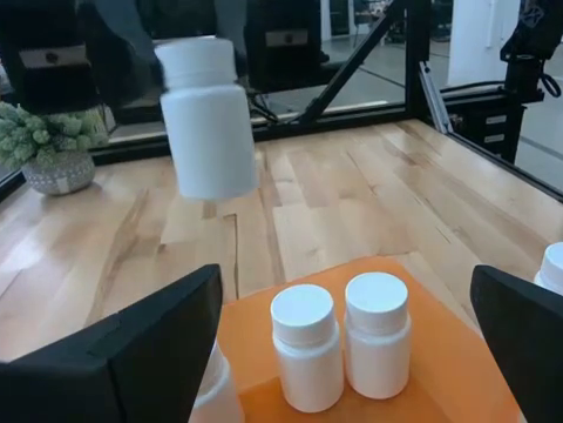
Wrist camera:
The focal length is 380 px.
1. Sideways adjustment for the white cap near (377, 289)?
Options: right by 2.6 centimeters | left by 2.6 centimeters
right by 2.6 centimeters
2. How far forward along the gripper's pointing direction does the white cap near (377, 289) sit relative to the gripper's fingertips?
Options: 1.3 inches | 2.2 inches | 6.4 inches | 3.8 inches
3.8 inches
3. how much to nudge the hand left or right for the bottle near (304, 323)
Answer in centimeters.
Left by 1.6 centimeters.
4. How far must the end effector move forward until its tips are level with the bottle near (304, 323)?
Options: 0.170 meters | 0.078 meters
0.078 meters
